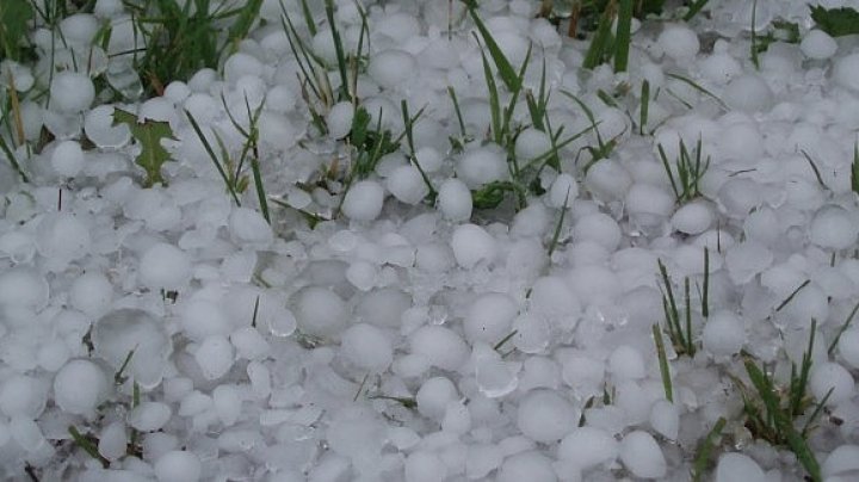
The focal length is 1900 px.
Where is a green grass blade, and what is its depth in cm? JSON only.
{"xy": [212, 156], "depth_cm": 65.5}
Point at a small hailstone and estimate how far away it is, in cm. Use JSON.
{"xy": [545, 415], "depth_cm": 58.8}
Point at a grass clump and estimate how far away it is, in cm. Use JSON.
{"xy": [685, 171], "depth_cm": 66.3}
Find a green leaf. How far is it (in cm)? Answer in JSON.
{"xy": [148, 144], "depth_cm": 67.3}
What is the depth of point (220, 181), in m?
0.67
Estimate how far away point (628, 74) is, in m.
0.72
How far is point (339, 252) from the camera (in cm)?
65.2
